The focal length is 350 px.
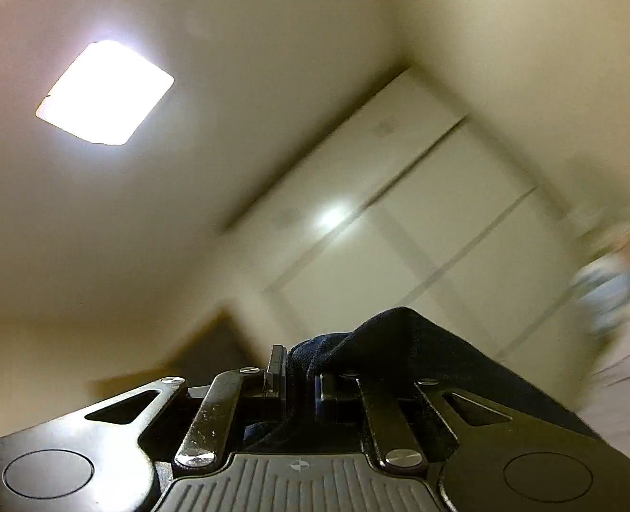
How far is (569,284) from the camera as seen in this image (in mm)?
1704

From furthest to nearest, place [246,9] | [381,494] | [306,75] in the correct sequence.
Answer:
1. [306,75]
2. [246,9]
3. [381,494]

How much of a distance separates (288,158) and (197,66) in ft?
3.39

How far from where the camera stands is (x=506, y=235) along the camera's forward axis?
188.8cm

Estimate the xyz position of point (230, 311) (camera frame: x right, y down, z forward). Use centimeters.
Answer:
(-62.6, 41.7, 259.4)

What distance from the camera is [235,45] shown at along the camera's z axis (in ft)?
5.46

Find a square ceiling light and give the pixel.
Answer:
(106, 93)

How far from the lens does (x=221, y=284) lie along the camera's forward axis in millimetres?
2646

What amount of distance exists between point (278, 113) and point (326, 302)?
4.168ft

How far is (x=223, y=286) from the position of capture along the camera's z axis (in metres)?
2.64

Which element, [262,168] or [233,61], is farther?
[262,168]

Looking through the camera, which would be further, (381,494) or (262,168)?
(262,168)

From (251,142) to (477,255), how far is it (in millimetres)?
1590

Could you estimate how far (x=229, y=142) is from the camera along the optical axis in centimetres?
215.6

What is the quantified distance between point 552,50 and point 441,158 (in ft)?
3.70

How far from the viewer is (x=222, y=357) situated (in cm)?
259.8

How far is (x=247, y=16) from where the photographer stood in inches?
61.39

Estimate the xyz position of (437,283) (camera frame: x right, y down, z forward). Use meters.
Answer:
(0.729, 0.160, 2.031)
